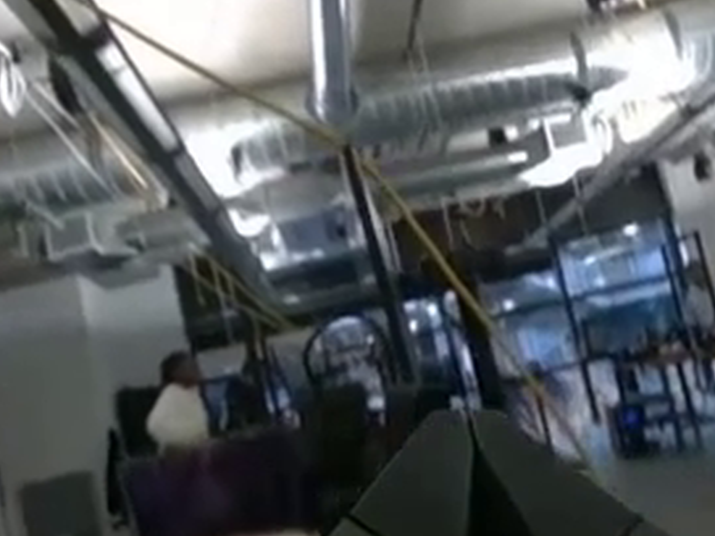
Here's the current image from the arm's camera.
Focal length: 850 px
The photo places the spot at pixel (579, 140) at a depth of 5.49 m.
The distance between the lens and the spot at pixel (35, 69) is 3.94 m.
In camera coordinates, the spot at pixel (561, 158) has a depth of 5.49 m.
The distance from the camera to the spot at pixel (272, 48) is 4.29 m.
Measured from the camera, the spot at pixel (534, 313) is 5.57 m away.
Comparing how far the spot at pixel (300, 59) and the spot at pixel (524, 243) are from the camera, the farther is the spot at pixel (524, 243).
